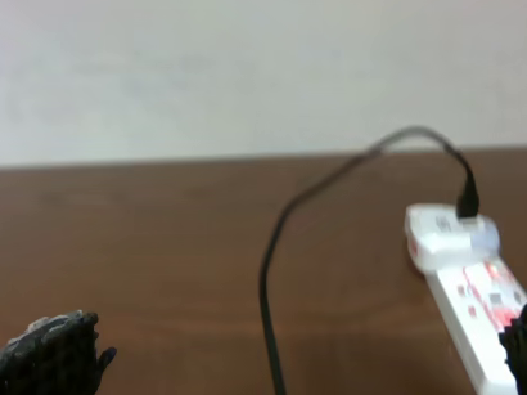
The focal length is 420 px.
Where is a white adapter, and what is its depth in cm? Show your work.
Position in the image: (454, 243)
Endpoints: (444, 316), (515, 281)
Span in pixels = √((515 - 444)² + (316 - 281)²) = 79 px
Actual span ≈ 6.3 cm
Distance = focal length · actual span / span in pixels = 420 · 6.3 / 79 = 33.5 cm
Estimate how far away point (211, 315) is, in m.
0.345
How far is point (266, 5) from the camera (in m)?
0.529
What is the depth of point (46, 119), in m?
0.598
